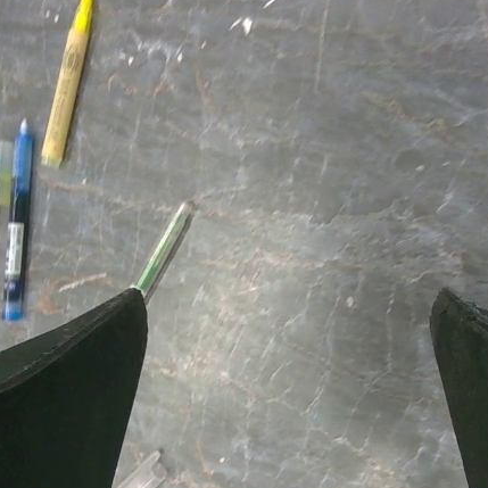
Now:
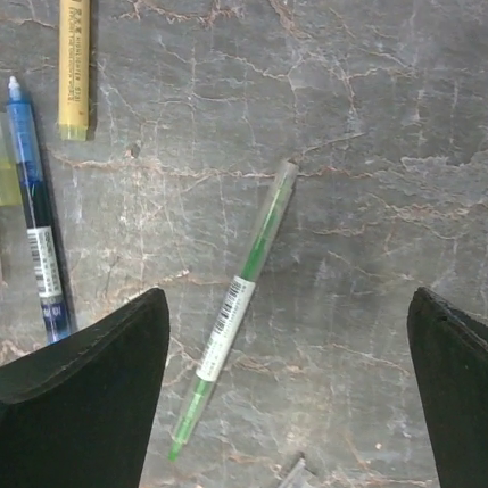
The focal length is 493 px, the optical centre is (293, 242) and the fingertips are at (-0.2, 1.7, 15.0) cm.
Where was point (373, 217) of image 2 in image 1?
[245, 257]
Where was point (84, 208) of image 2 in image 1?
[49, 216]
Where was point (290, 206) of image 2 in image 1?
[184, 237]
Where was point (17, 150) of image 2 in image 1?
[14, 169]
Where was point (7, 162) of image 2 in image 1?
[8, 176]
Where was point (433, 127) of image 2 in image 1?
[302, 190]
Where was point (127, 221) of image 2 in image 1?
[74, 230]
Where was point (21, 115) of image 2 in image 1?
[22, 146]
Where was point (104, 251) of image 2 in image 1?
[55, 250]
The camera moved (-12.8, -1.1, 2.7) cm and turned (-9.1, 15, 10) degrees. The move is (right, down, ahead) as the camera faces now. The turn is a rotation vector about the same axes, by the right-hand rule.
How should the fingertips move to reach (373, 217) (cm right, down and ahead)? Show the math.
In image 1: (245, 257)
Lens distortion: small
Without the rotation = (245, 257) rotated by (9.1, -15, -10) degrees = (104, 197)
Disparity in x = 104 - 373 = -269 px
Pixels from centre = 104 - 293 = -189 px
Depth = (focal length × move right - pixels from centre × move ahead) / disparity = (493 × (-12.8) - (-189) × 2.7) / (-269) = (-6310.4 - (-510.3)) / (-269) = -5800.1 / (-269) = 21.6 cm
Right of the camera = (x - centre x) × depth / focal length = (373 - 293) × 21.6 / 493 = 3.5 cm
Down from the camera = (y - centre y) × depth / focal length = (217 - 242) × 21.6 / 493 = -1.1 cm
Offset = (right, down, depth) - fingertips = (3.5, -1.1, 21.6) - (-0.2, 1.7, 15.0) = (3.7, -2.8, 6.6) cm
Between the fingers? no
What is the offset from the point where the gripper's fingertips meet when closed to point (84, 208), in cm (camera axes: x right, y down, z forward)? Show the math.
In image 1: (49, 216)
Lens distortion: small
Without the rotation = (49, 216) rotated by (9.1, -15, -10) degrees = (-155, 188)
Disparity in x = -155 - 84 = -239 px
Pixels from centre = -155 - 293 = -448 px
Depth = (focal length × move right - pixels from centre × move ahead) / disparity = (493 × (-12.8) - (-448) × 2.7) / (-239) = (-6310.4 - (-1209.6)) / (-239) = -5100.8 / (-239) = 21.3 cm
Right of the camera = (x - centre x) × depth / focal length = (84 - 293) × 21.3 / 493 = -9.0 cm
Down from the camera = (y - centre y) × depth / focal length = (208 - 242) × 21.3 / 493 = -1.5 cm
Offset = (right, down, depth) - fingertips = (-9.0, -1.5, 21.3) - (-0.2, 1.7, 15.0) = (-8.8, -3.2, 6.3) cm
Between the fingers? no
